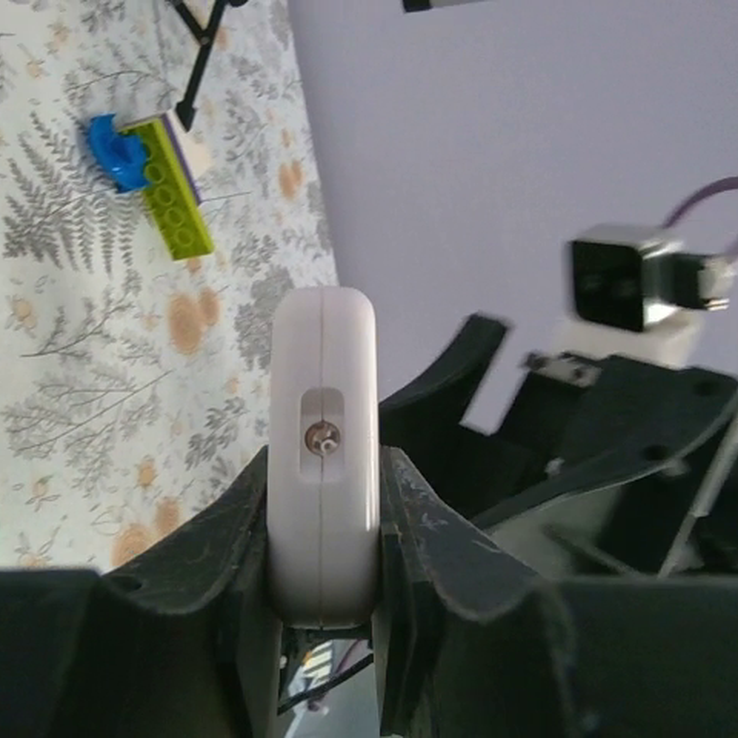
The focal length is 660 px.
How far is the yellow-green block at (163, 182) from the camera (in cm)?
43.7
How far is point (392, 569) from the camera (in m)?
0.094
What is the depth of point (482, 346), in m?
0.304
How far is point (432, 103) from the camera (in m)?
0.774
